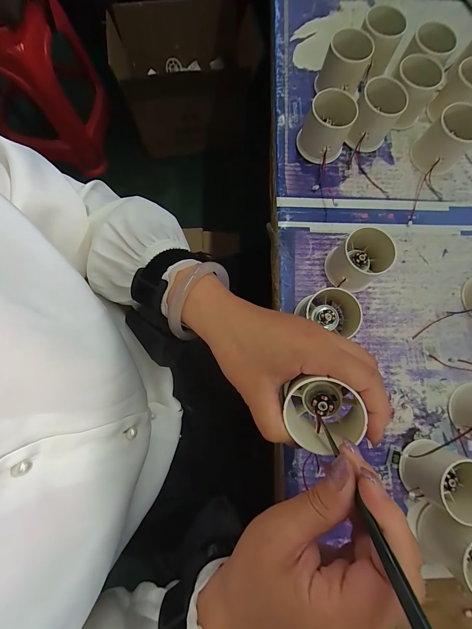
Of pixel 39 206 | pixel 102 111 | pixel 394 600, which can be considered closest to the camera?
pixel 394 600

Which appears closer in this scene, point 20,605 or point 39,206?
point 20,605

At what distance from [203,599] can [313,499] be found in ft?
0.348

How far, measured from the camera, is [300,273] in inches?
12.31

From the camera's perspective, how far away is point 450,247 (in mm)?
323

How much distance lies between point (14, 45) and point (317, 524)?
1.156m

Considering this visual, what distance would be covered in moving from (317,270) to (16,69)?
1.005m

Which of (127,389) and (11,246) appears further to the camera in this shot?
(127,389)

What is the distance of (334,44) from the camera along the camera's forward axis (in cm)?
32.5

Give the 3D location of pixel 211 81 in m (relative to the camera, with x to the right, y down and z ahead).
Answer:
(-0.073, -0.698, 0.819)

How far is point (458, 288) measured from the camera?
0.314 metres

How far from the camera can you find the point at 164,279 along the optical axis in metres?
0.223

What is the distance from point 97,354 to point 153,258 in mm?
89

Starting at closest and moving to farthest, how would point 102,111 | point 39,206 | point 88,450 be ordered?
point 88,450, point 39,206, point 102,111

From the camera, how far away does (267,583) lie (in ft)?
0.451

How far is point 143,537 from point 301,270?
1.101 feet

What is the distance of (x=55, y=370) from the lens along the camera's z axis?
17.8 cm

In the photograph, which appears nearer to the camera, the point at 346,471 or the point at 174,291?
the point at 346,471

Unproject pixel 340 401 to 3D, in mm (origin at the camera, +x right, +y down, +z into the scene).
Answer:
(76, 63, 198)

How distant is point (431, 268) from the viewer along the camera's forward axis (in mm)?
319

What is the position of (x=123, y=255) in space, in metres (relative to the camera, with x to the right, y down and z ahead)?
(-0.097, -0.051, 0.236)

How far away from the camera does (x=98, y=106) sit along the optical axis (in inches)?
37.64

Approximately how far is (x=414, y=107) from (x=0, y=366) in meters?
0.485
